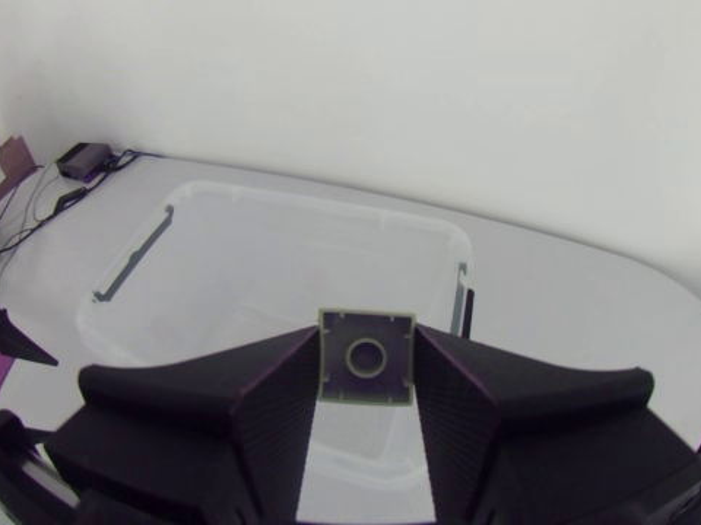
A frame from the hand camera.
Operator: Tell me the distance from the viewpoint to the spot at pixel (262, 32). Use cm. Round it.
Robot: It's about 41 cm away.
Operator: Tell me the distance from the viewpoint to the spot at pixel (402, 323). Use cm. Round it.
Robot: It's about 10 cm away.
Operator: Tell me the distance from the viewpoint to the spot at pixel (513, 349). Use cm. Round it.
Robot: It's about 36 cm away.
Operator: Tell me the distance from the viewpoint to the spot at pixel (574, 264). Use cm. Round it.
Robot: It's about 43 cm away.
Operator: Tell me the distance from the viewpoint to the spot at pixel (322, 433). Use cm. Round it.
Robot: It's about 31 cm away.
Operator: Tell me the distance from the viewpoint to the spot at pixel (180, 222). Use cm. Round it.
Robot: It's about 30 cm away.
